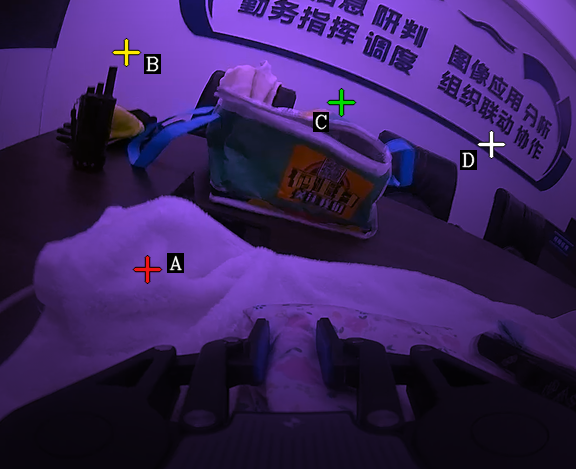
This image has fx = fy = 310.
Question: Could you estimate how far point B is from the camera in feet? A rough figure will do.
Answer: 6ft.

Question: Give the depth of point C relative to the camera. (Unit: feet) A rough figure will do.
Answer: 7ft.

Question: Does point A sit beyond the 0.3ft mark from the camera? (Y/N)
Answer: Y.

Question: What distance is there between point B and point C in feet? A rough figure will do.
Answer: 6ft.

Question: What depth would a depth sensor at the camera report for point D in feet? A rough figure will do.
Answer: 7ft.

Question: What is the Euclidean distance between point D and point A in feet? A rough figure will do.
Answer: 10ft.

